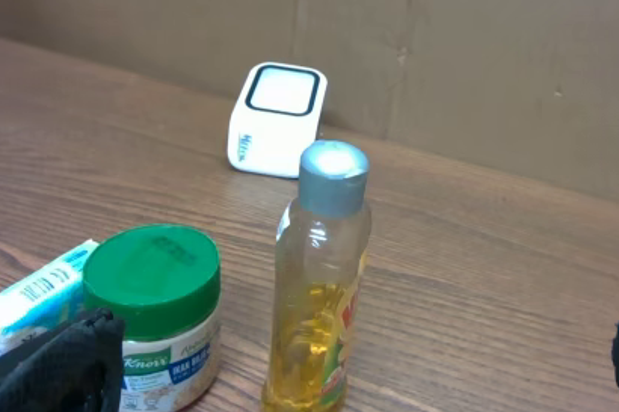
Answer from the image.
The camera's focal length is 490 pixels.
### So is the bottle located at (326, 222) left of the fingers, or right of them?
Left.

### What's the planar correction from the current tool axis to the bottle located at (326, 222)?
24 mm left, 46 mm down.

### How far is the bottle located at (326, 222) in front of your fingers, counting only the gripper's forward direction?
113 mm.

